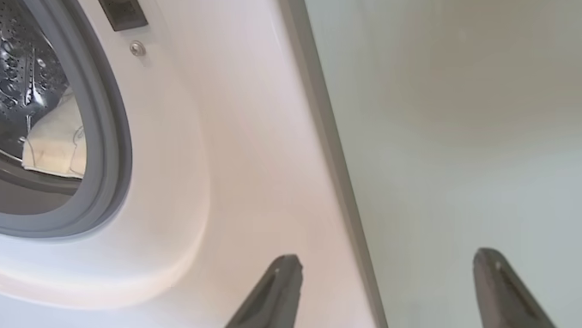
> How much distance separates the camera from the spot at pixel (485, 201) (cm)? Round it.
I'd say 24 centimetres.
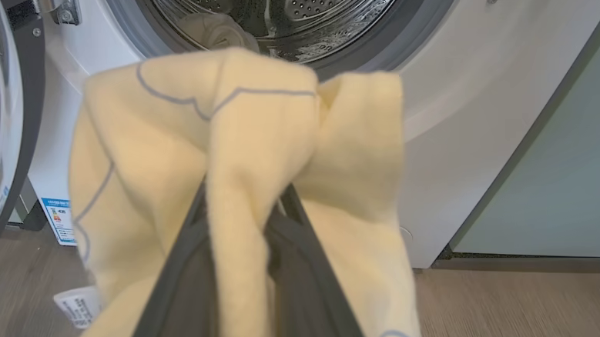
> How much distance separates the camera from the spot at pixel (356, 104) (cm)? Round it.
I'd say 9 centimetres.
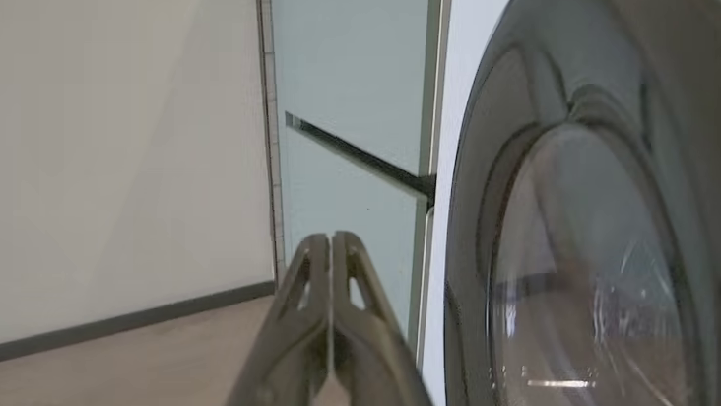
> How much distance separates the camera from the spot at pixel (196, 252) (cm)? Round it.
I'd say 122 centimetres.
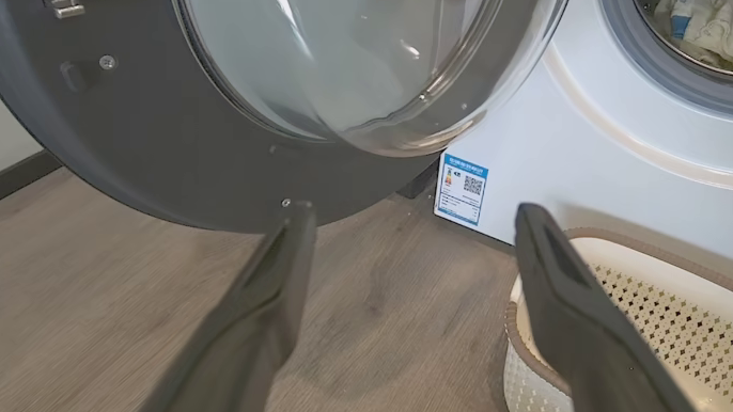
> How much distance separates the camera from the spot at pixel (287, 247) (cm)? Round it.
I'd say 10 centimetres.
